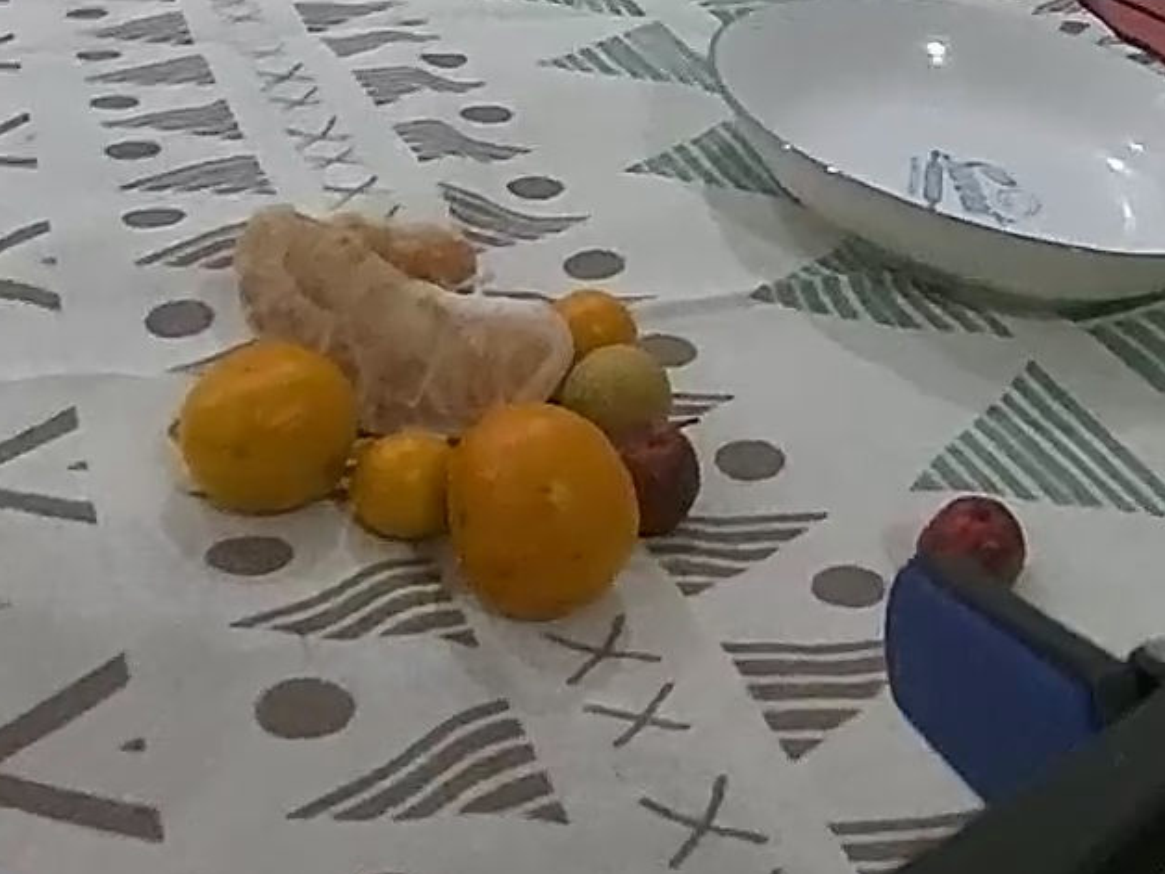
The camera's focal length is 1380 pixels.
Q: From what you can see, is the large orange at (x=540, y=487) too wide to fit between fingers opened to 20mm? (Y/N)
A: Y
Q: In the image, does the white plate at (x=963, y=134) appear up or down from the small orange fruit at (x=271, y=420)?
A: Up
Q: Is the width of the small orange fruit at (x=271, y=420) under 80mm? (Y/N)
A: Y
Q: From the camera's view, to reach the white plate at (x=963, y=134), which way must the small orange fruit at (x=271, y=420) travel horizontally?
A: Right
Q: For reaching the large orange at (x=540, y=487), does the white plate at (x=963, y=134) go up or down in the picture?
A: Down
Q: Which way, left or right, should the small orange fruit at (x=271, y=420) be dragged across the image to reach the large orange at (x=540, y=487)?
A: Right
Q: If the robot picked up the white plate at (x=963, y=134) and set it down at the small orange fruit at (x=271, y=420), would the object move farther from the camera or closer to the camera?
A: Closer
